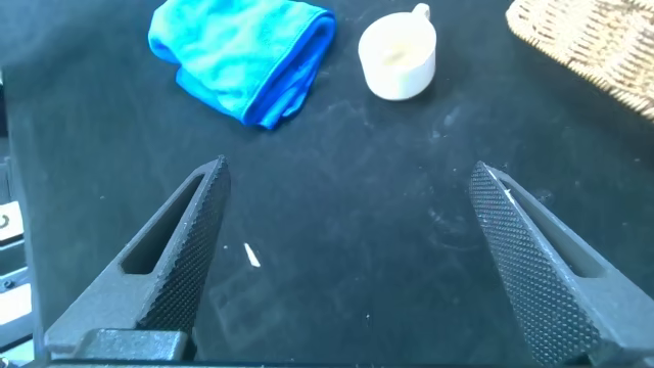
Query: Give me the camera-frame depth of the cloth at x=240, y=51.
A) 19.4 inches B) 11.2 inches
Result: B) 11.2 inches
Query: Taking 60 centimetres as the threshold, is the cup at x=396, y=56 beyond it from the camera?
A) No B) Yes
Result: A) No
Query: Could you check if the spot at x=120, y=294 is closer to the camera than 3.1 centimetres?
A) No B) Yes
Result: A) No
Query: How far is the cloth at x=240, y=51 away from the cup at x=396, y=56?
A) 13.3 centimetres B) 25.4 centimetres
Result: A) 13.3 centimetres
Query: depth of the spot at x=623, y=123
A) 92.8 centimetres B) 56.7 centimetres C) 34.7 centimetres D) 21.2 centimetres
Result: D) 21.2 centimetres
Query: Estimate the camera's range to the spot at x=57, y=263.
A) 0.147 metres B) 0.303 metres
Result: B) 0.303 metres
